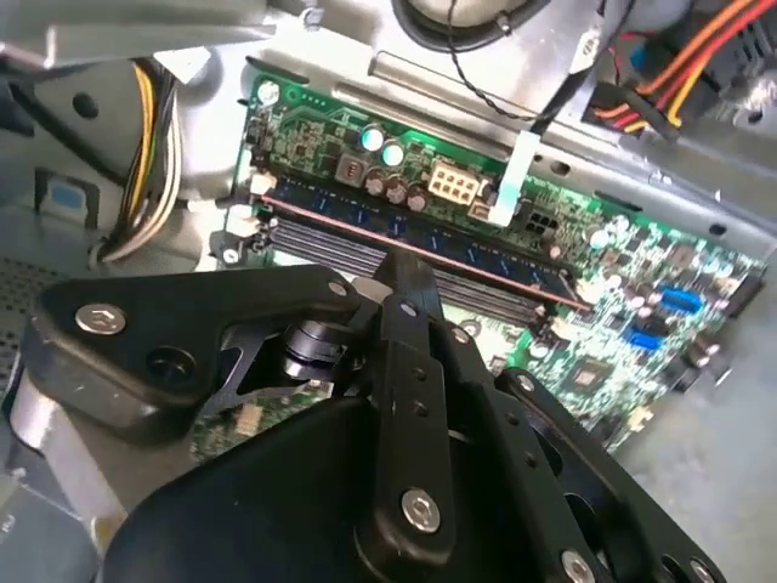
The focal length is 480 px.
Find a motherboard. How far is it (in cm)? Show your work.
Pixel: (584, 292)
Endpoints: (237, 166), (707, 363)
Size in the image = √((707 - 237)² + (363 - 166)²) = 510 px
True size ≈ 24.1 cm
Depth = focal length · true size / size in the image = 480 · 24.1 / 510 = 22.7 cm
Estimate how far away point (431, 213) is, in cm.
20.6
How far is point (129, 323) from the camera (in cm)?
7.1
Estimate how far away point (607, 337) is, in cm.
24.2
